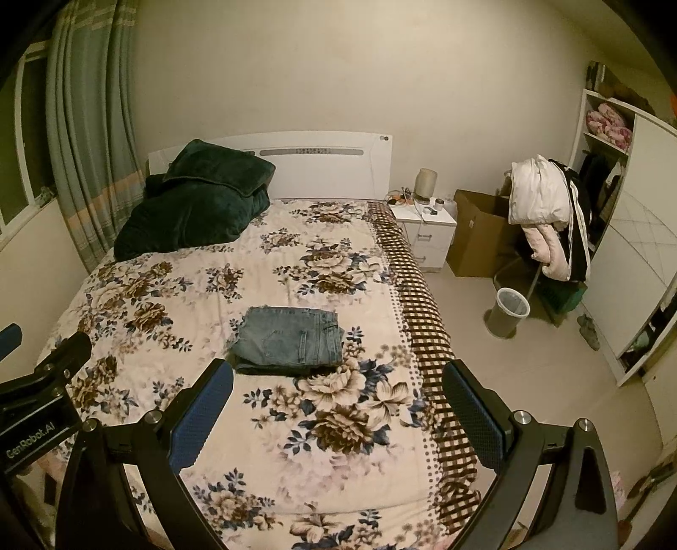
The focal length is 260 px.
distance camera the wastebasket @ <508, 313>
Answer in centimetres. 132.3 centimetres.
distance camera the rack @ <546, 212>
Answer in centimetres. 117.3 centimetres.
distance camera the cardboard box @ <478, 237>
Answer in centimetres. 167.9 centimetres.
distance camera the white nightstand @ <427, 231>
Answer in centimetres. 167.0 centimetres.
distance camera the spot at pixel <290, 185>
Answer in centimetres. 165.1 centimetres.
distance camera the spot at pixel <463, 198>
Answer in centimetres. 176.3 centimetres.
